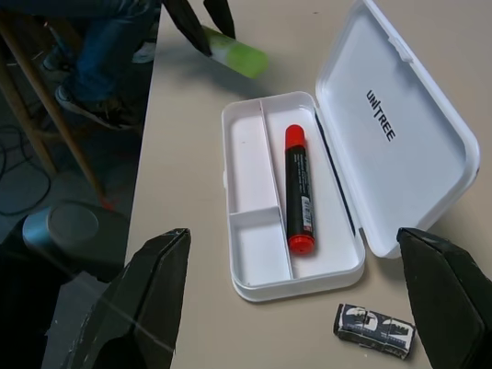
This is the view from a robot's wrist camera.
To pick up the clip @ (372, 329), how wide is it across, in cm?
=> 1.9 centimeters.
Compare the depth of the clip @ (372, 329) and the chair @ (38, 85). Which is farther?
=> The chair.
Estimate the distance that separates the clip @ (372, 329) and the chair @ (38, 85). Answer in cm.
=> 121.6 centimeters.
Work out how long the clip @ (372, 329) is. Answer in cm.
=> 3.9 centimeters.
